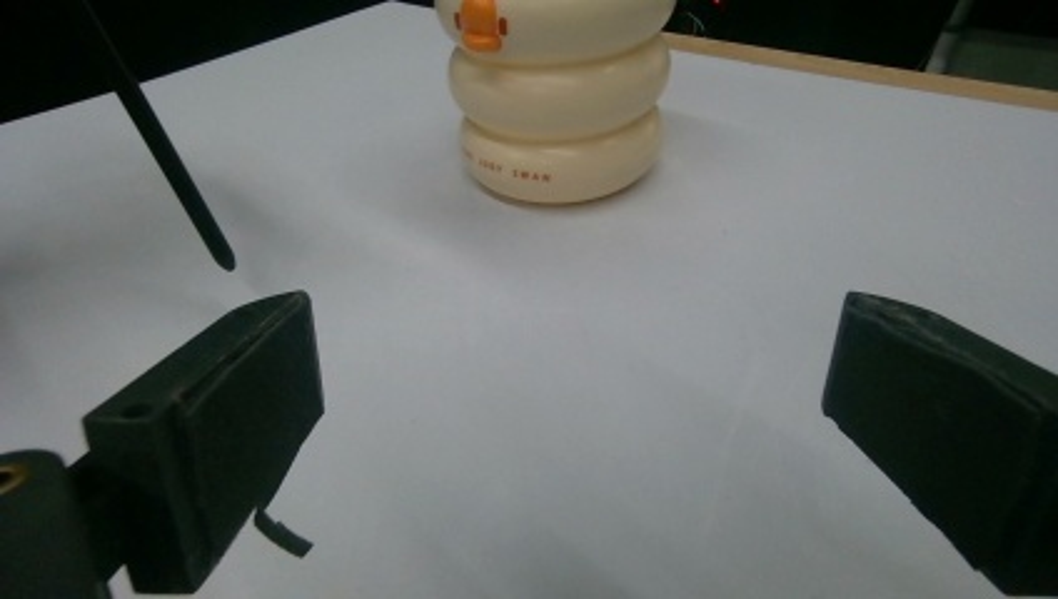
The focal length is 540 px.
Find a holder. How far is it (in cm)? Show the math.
Position in the image: (560, 101)
Edge pixels: (455, 102), (657, 102)
Span in the image = 657 − 455 = 202 px
True span ≈ 8.9 cm
Distance from the camera = focal length × true span ÷ span in the image = 540 × 8.9 ÷ 202 = 23.8 cm
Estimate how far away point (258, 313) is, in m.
0.08
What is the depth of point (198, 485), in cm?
6.1
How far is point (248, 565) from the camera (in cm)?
14.2
